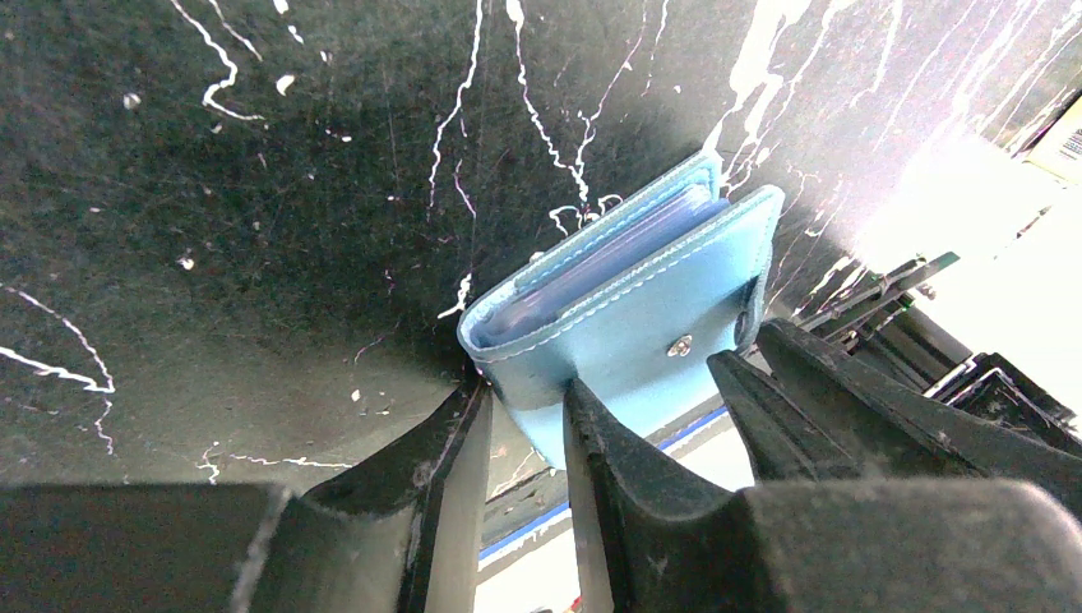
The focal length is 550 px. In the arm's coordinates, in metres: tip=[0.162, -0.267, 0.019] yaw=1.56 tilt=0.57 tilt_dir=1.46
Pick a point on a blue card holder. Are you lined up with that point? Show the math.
Blue card holder: at (625, 331)
Spot straight below the gripper: (522, 377)
Error right in the image ≈ 0.022 m
Error up in the image ≈ 0.020 m
Image right, in the arm's axes = (cos(yaw), sin(yaw)) = (cos(1.56), sin(1.56)) = (0.011, 1.000)
Image up, in the arm's axes = (-sin(yaw), cos(yaw)) = (-1.000, 0.011)
Move = error right · image right + error up · image up = 0.022 · (0.011, 1.000) + 0.020 · (-1.000, 0.011) = (-0.020, 0.022) m
Goal = tip + move = (0.162, -0.267) + (-0.020, 0.022) = (0.142, -0.245) m
Distance to move = √((-0.020)² + 0.022²) = 0.030 m
Lined up (within 0.02 m)? 0.030 ≥ 0.02, so no
